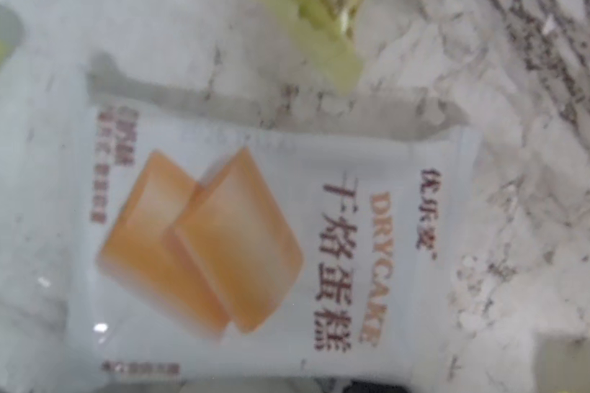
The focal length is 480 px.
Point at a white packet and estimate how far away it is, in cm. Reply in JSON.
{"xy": [262, 249], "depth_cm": 8.1}
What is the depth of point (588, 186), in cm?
11.6
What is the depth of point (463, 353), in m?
0.110
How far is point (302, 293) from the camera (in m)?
0.084
